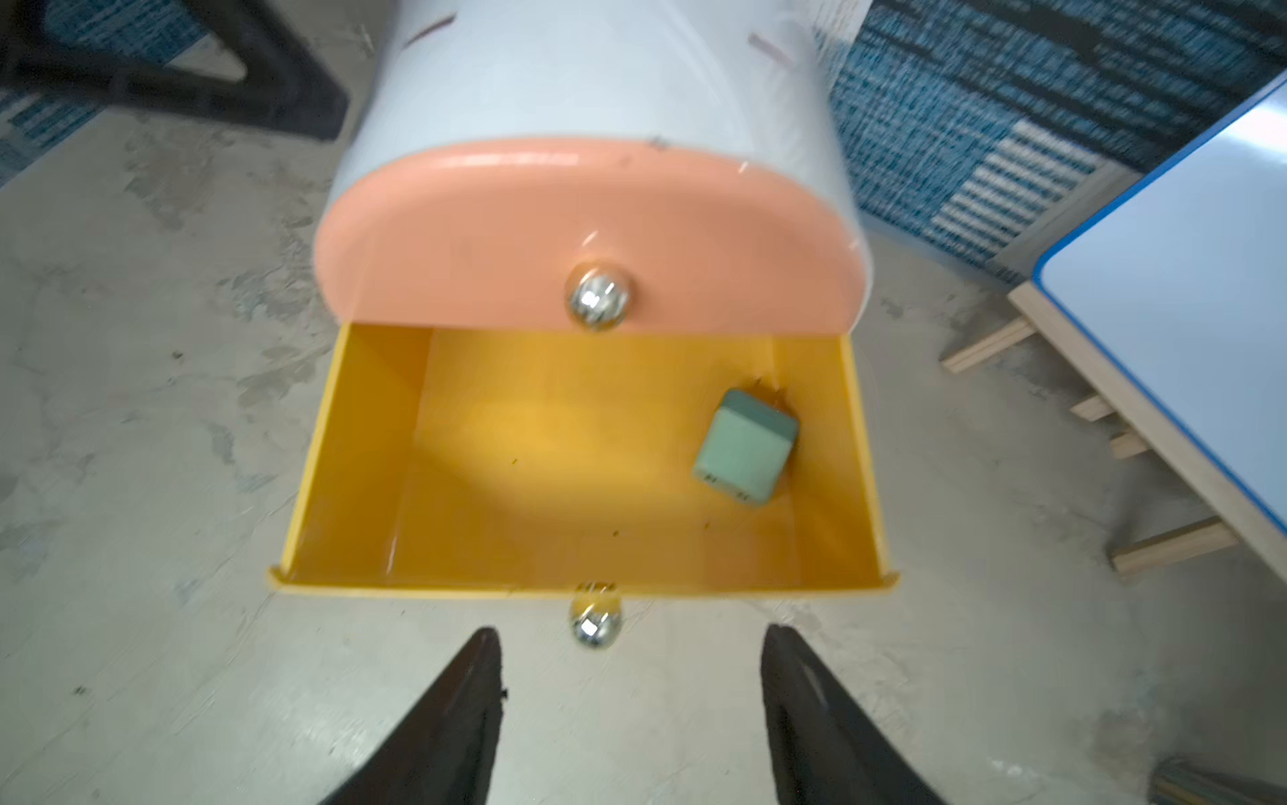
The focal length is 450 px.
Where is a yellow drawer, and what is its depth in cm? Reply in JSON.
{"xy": [498, 473], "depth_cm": 24.4}
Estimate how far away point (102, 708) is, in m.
0.282
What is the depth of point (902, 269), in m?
0.430
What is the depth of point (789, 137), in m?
0.141
